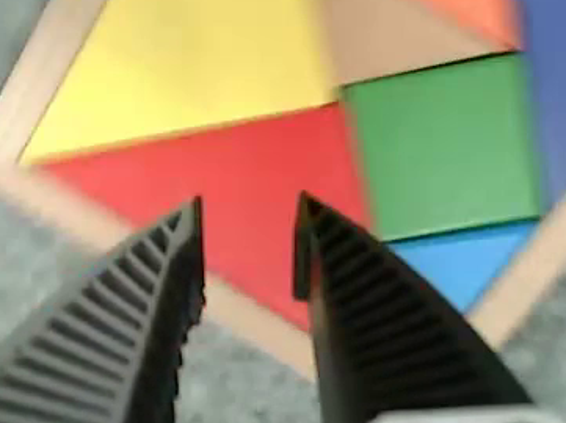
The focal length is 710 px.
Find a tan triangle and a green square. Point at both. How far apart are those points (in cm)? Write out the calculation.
Tan triangle: at (384, 25), depth ≈ 13.5 cm
Green square: at (447, 143), depth ≈ 14.1 cm
Offset in the image plane ≈ 2.6 cm
Depth offset = 14.1 - 13.5 = 0.6 cm
Distance = sqrt(offset in the image plane^2 + depth offset^2) = sqrt(2.6^2 + 0.6^2) = 2.7 cm
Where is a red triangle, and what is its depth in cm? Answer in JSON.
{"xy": [235, 182], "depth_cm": 14.8}
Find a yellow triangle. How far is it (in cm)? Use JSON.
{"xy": [188, 18], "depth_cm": 13.7}
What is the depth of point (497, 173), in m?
0.143
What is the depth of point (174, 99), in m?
0.142
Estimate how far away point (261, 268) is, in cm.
15.3
